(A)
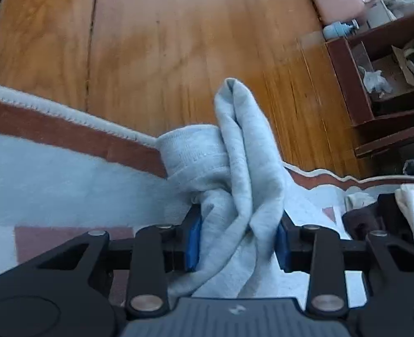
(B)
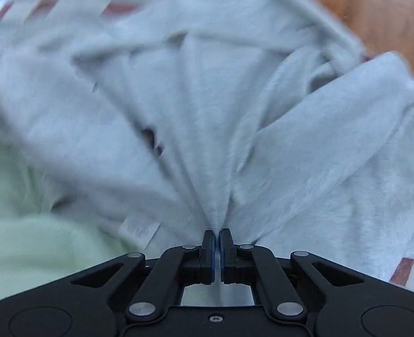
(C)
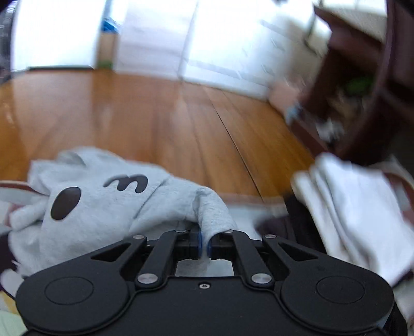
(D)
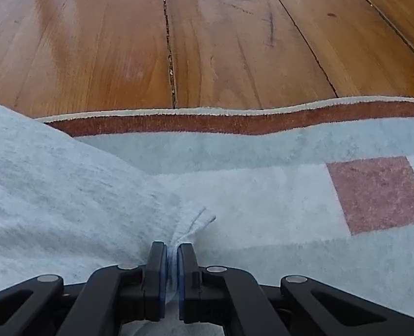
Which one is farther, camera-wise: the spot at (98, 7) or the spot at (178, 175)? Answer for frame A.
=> The spot at (98, 7).
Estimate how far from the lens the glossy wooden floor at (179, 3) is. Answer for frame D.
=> 391 mm.
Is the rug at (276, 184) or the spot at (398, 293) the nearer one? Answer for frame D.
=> The spot at (398, 293).
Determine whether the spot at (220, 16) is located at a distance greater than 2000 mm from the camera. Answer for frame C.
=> No.
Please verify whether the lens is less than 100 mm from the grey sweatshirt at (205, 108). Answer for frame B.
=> No.
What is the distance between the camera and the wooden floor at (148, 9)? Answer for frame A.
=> 213 mm.
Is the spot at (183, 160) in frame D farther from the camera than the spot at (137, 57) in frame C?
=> No.
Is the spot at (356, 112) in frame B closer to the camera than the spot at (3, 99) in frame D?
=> Yes.
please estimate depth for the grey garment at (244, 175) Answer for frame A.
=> 132 mm.
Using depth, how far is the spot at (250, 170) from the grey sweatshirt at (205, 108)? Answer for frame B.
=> 50 mm.
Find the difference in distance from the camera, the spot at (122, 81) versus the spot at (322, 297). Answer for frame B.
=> 120 mm.
